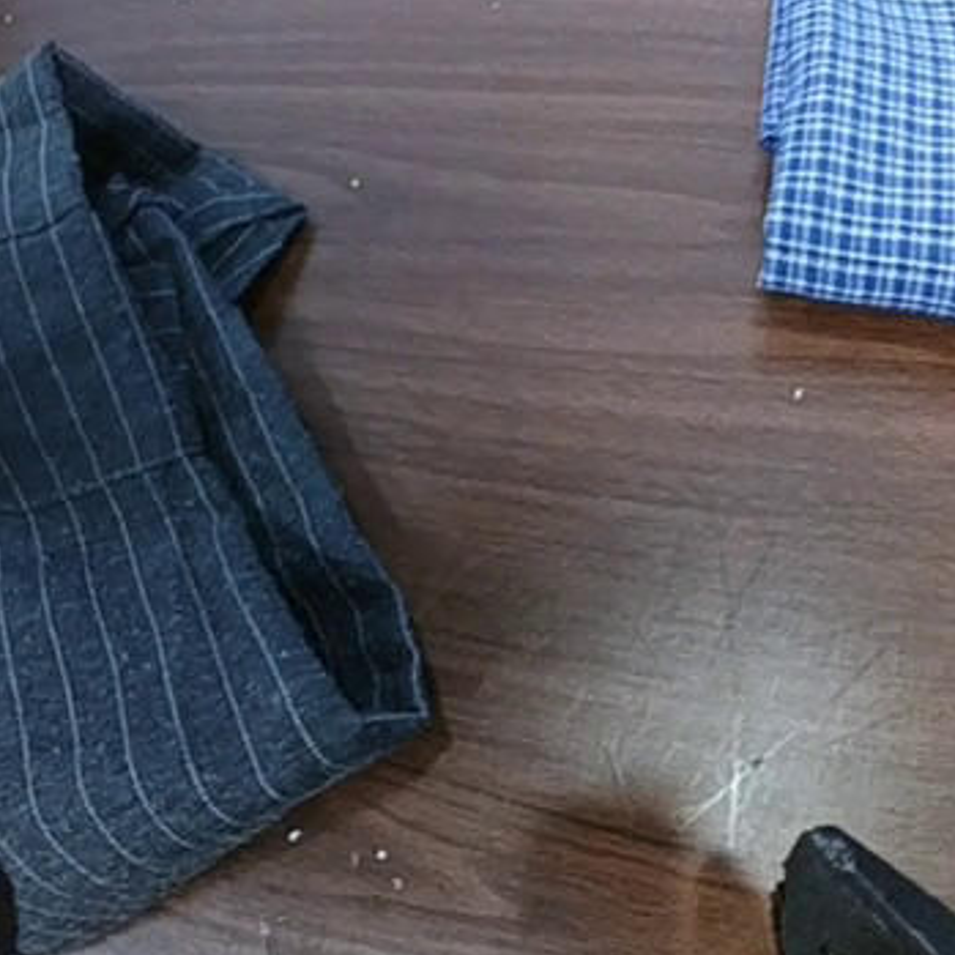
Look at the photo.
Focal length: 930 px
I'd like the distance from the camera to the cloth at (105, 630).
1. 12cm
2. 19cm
2
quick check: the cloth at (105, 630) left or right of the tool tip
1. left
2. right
1
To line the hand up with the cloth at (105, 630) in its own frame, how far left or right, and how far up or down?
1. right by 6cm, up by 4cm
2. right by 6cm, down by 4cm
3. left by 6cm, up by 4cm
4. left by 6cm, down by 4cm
4
